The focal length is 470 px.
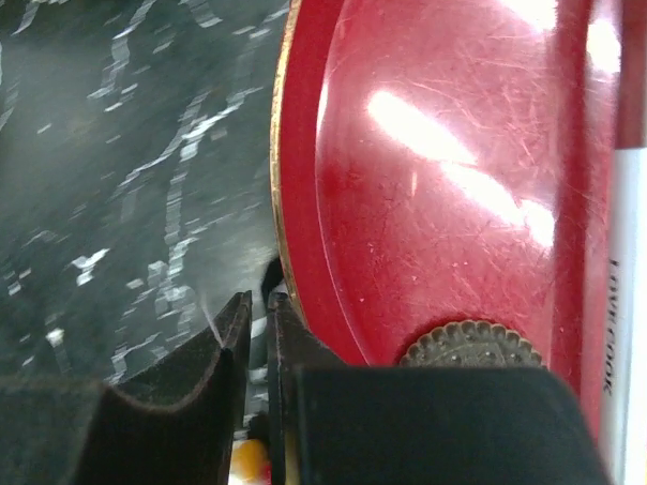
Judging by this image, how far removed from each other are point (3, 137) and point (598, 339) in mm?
221

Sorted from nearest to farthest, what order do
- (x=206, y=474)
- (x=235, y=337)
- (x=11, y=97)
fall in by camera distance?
(x=206, y=474), (x=235, y=337), (x=11, y=97)

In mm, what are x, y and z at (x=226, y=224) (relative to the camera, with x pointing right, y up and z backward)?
(-35, 7, -166)

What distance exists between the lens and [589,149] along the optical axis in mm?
147

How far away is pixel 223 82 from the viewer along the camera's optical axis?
159 millimetres

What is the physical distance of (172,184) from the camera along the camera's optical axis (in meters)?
0.166

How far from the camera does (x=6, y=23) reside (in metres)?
0.162

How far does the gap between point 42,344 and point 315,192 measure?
129 millimetres

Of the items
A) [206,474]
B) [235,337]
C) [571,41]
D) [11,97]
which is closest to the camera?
[206,474]

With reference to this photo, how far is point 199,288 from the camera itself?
0.559ft

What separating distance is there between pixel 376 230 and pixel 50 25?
0.457 ft

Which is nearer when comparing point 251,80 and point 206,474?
point 206,474

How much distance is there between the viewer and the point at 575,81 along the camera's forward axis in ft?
0.477

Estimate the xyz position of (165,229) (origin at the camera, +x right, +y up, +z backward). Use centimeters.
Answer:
(-5.9, 0.5, -16.8)

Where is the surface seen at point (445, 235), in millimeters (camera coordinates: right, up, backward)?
(39, 2, -154)

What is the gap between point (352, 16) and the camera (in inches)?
5.65

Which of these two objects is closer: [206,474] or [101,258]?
[206,474]

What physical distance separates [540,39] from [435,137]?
0.041m

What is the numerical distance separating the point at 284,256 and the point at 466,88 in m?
0.077

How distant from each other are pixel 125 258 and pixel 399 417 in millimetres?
161

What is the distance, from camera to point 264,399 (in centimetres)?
17.4

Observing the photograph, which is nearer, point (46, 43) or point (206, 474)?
point (206, 474)

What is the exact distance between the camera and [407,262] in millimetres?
155
